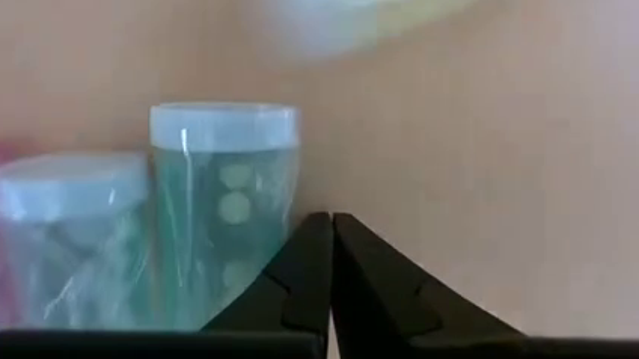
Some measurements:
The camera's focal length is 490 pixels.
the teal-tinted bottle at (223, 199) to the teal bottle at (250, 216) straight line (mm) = 7
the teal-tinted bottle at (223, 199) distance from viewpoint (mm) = 103
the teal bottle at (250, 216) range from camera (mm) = 105
